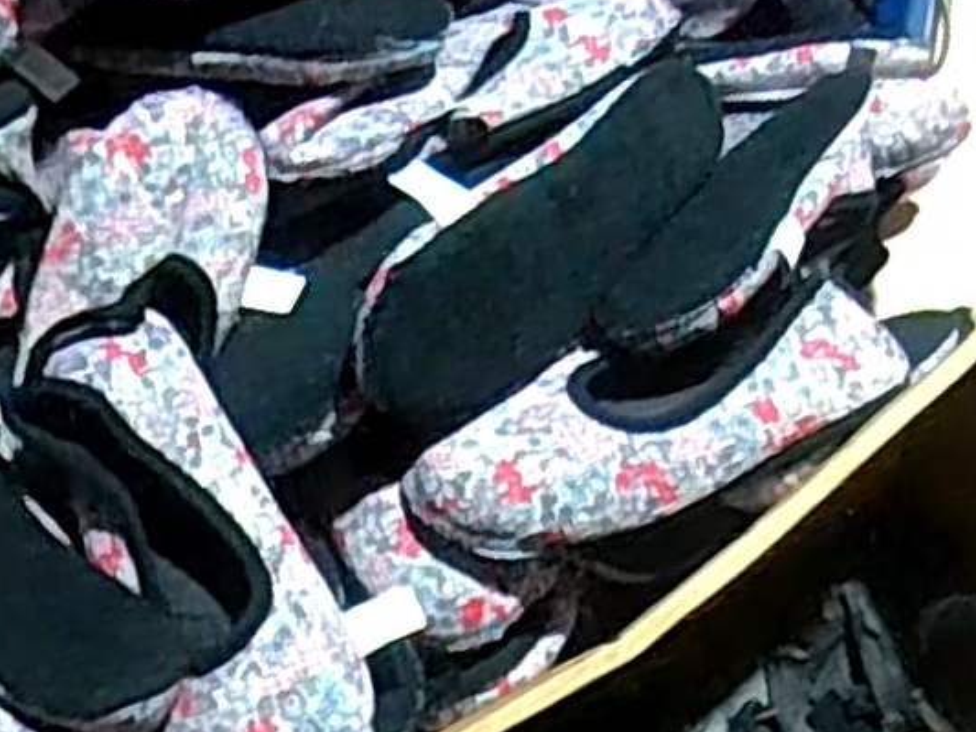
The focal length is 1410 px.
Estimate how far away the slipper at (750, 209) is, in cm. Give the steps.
Opposite edges: (870, 74), (628, 350)
Actual span parallel to the image plane ~ 20.5 cm
Span in the image = sqrt((870 - 628)**2 + (350 - 74)**2) = 367 px
Depth = focal length * actual span / span in the image = 1410 * 20.5 / 367 = 78.8 cm
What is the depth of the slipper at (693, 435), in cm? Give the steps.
Opposite edges: (434, 531), (862, 304)
Actual span parallel to the image plane ~ 24.0 cm
Span in the image = sqrt((862 - 434)**2 + (531 - 304)**2) = 484 px
Depth = focal length * actual span / span in the image = 1410 * 24.0 / 484 = 69.9 cm
